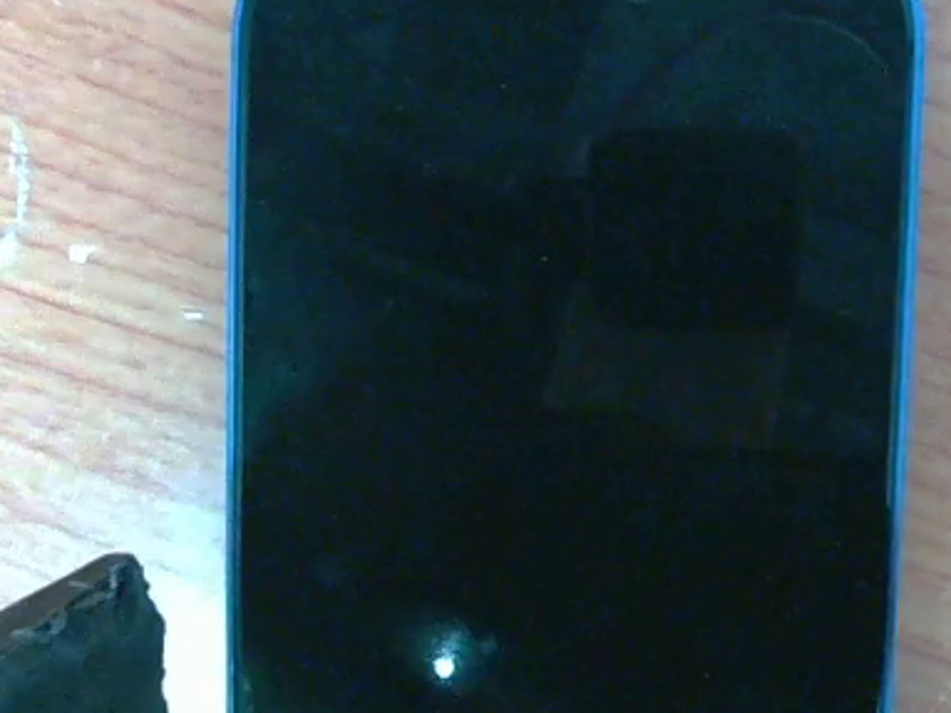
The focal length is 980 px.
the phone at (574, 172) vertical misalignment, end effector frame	up: 4 centimetres
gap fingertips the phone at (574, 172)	4 centimetres
